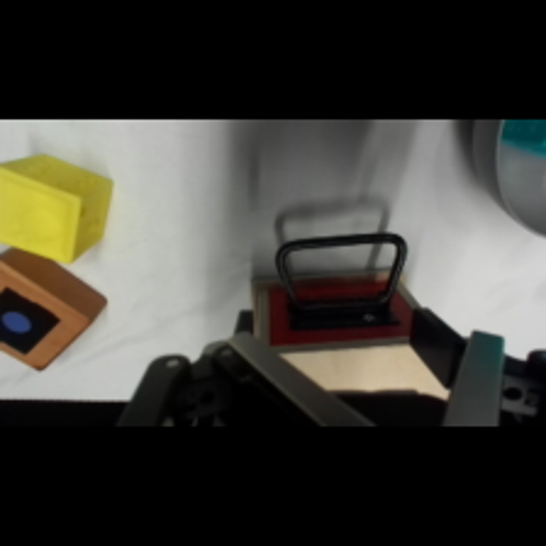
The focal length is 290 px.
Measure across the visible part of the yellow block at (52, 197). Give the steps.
Physical span ≈ 7.5 cm
Endpoints: (41, 255), (59, 162)
Span in pixels = √((59 − 41)² + (255 − 162)²) = 95 px
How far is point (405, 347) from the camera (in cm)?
20.4
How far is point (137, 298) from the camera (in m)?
0.303
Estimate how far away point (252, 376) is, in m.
0.093
